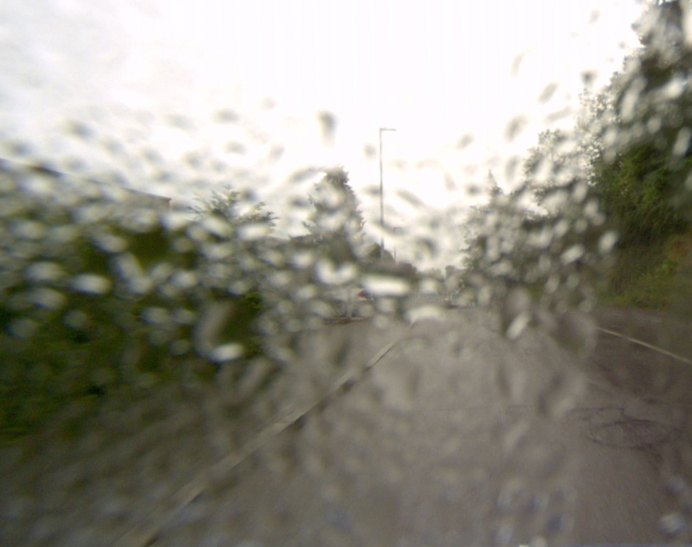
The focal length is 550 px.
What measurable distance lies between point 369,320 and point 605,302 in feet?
37.0

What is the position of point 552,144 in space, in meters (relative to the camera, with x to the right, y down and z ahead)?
(19.25, -12.19, 48.72)

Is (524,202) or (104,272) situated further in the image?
(524,202)

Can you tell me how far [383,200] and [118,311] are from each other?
1776cm

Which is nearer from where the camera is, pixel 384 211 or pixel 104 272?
pixel 104 272

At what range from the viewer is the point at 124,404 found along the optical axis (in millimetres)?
6943

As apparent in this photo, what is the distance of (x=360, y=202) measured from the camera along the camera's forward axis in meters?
27.3

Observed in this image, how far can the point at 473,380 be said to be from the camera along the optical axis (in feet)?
27.5

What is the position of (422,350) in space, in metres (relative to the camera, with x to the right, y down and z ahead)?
(1.74, 1.66, 12.02)

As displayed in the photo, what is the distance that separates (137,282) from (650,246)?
20084 millimetres

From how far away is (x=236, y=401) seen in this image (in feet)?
25.1

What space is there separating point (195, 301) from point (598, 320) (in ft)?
42.4

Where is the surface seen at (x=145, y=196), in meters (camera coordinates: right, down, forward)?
(-6.43, -2.73, 22.80)

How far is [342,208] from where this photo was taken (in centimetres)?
2628

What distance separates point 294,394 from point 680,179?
60.1 feet

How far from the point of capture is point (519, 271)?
166 ft

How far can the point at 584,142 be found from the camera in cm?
3303

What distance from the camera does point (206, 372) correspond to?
9244 millimetres

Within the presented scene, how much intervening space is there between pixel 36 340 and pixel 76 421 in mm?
970

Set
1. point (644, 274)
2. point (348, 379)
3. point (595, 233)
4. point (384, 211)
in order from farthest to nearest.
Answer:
point (595, 233) > point (384, 211) > point (644, 274) > point (348, 379)

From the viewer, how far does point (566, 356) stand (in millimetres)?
9576

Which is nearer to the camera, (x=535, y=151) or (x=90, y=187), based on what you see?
(x=90, y=187)

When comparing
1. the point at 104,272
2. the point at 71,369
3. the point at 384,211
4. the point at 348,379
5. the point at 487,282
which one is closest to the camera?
the point at 71,369
